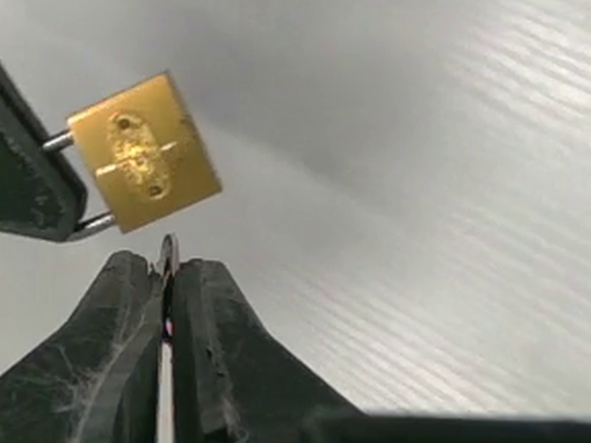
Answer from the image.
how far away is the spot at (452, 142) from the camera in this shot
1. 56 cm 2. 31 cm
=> 2.
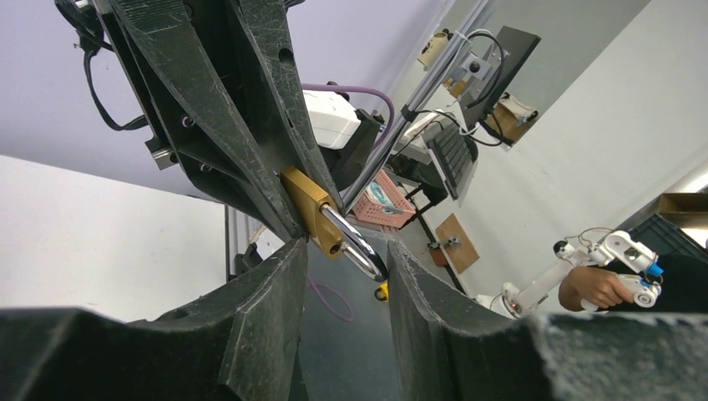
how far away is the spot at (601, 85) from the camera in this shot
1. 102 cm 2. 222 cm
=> 2.
